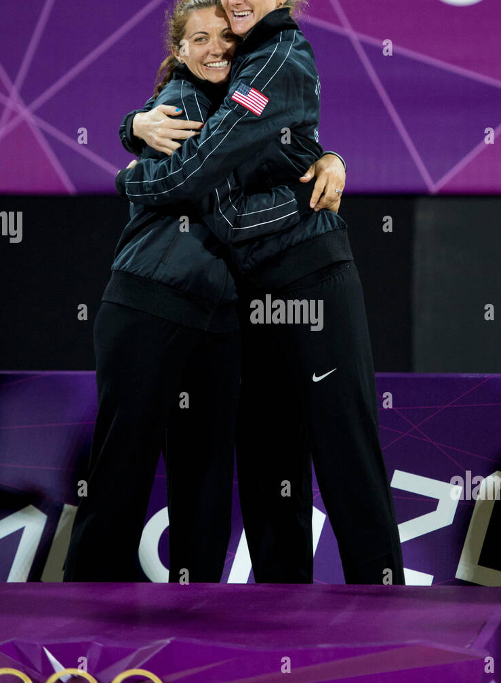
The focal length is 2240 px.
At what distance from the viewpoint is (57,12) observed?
7.16m

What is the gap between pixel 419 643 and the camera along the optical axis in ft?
9.86

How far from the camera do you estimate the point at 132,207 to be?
5162 millimetres

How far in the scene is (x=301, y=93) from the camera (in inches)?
188

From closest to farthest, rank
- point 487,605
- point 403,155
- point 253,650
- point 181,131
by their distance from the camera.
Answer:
point 253,650
point 487,605
point 181,131
point 403,155

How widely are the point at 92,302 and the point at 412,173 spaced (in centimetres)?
108

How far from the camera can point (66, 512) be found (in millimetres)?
5762

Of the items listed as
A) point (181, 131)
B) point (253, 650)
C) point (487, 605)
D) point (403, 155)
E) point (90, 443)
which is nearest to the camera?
point (253, 650)

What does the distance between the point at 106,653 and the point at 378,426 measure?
228 cm

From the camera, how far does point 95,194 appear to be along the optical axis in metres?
7.11

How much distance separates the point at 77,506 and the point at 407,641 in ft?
9.33

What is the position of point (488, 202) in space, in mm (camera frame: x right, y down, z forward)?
(745, -435, 7009)

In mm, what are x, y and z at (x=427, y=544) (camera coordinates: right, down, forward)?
(447, 512, 5657)

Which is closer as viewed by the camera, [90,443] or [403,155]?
[90,443]

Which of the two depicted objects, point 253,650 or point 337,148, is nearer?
point 253,650

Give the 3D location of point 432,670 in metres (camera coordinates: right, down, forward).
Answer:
(0.24, 0.43, 2.96)

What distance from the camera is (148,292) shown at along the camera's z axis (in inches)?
190

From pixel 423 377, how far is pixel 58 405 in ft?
3.11

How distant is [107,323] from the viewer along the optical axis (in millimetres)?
4873

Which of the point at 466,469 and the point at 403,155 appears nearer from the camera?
the point at 466,469

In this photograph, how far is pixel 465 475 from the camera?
18.5 feet

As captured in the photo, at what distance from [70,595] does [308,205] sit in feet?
4.21

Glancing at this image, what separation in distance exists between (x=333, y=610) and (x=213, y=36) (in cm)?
185
